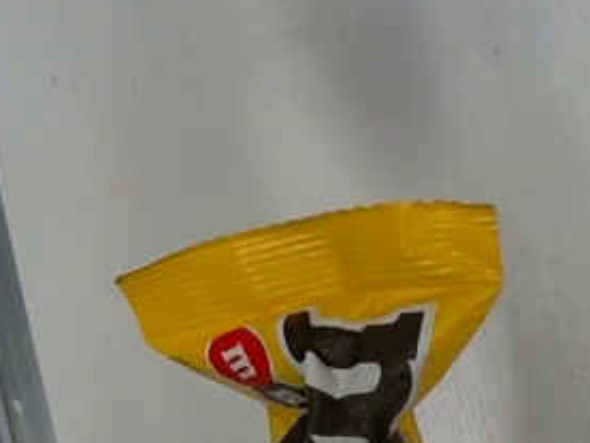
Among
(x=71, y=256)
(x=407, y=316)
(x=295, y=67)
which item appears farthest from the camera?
(x=71, y=256)

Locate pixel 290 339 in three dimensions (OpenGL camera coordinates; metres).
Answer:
(-0.001, -0.018, -0.129)

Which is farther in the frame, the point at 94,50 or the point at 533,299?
the point at 94,50

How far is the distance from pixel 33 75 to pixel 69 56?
1.8 cm

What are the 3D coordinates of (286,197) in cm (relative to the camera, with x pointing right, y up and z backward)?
(-0.2, 0.8, -29.0)

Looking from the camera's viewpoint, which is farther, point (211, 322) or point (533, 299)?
point (533, 299)

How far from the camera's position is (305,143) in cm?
29.1

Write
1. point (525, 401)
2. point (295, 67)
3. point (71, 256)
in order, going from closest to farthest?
point (525, 401), point (295, 67), point (71, 256)

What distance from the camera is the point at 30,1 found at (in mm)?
359

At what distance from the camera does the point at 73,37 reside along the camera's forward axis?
34.6cm

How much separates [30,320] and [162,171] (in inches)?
3.07

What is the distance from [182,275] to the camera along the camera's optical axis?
0.452 feet

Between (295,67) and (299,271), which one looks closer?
(299,271)

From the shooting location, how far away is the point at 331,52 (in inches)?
11.60

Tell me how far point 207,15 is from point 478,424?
17.6 centimetres

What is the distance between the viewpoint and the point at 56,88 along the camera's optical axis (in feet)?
1.129

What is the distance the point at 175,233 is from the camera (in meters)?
0.306

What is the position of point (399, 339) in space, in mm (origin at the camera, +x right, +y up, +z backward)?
(16, -18, -124)

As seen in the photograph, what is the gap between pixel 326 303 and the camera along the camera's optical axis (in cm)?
12.8

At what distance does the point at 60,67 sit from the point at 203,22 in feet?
0.211

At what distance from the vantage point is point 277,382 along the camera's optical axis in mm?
130

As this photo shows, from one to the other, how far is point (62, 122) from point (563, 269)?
0.200m

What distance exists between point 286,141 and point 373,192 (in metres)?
0.038
